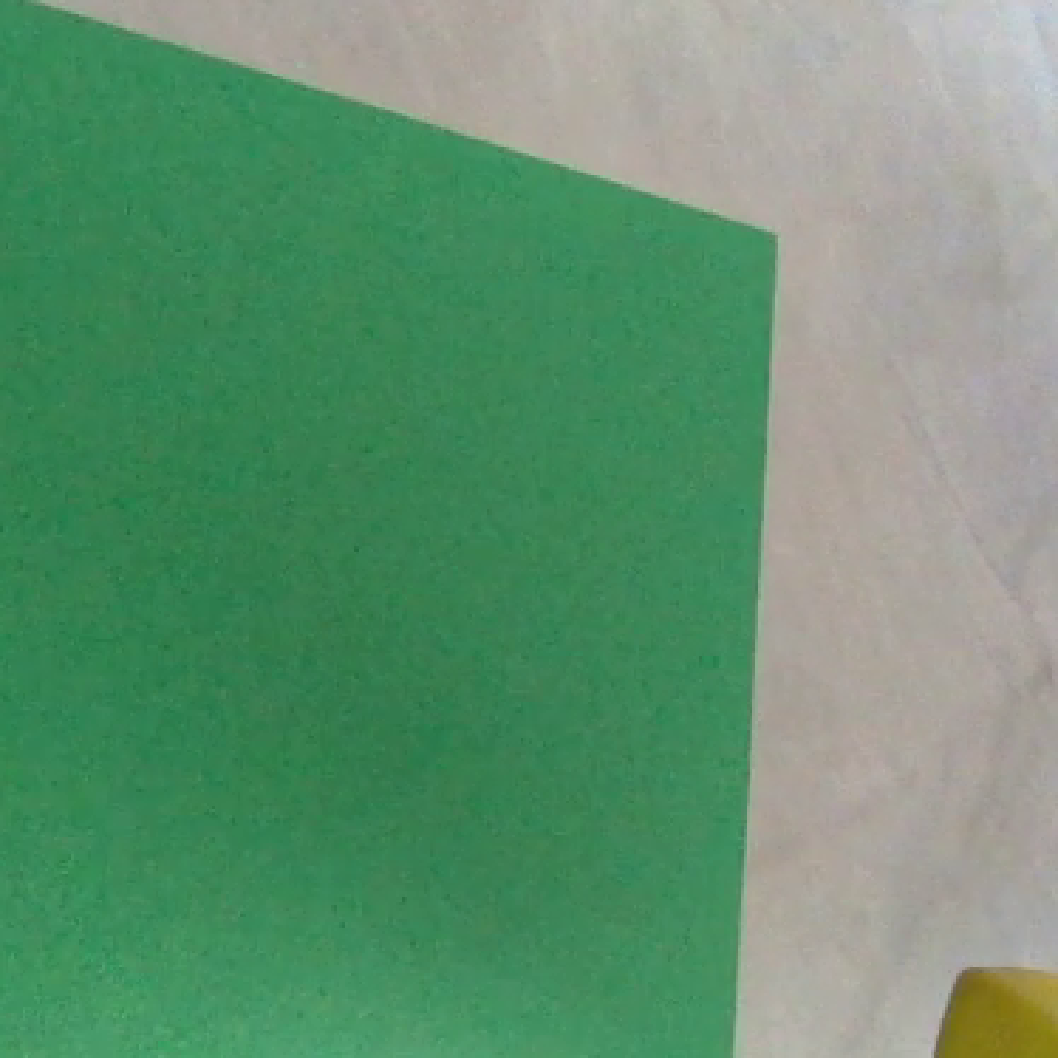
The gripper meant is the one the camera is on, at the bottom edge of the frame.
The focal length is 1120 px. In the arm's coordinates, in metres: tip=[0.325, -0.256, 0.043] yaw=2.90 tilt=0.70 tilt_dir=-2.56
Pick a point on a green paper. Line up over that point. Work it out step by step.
Green paper: at (123, 513)
Going straight down, the gripper lands at: (262, 968)
Offset right in the image ~ -0.014 m
Offset up in the image ~ 0.046 m
Image right, in the arm's axes = (cos(yaw), sin(yaw)) = (cos(2.90), sin(2.90)) = (-0.971, 0.239)
Image up, in the arm's axes = (-sin(yaw), cos(yaw)) = (-0.239, -0.971)
Move = offset right * image right + offset up * image up = -0.014 * (-0.971, 0.239) + 0.046 * (-0.239, -0.971) = (0.003, -0.048) m
Goal = tip + move = (0.325, -0.256) + (0.003, -0.048) = (0.328, -0.304) m
Length of the move = sqrt(0.003**2 + (-0.048)**2) = 0.048 m
Lined up before moving (within 0.02 m)? 0.048 >= 0.02, so no
